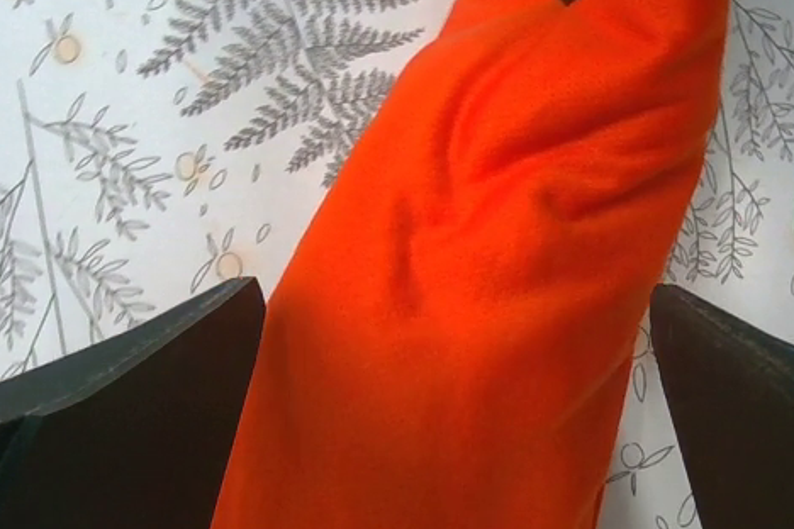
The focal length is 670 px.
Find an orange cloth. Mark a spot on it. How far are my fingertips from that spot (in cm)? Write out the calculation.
Where the fingertips would meet: at (453, 298), depth ≈ 14.9 cm
Orange cloth: at (418, 467), depth ≈ 13.8 cm
Forward = object depth − fingertip depth = 13.8 − 14.9 = -1.1 cm
Right of the fingertips ≈ -0.7 cm
Down from the fingertips ≈ 3.4 cm
Total distance = √(forward² + right² + down²) = √((-1.1)² + (-0.7)² + 3.4²) = 3.6 cm
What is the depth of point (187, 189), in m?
0.202
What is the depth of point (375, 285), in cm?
14.2
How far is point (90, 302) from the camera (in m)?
0.202
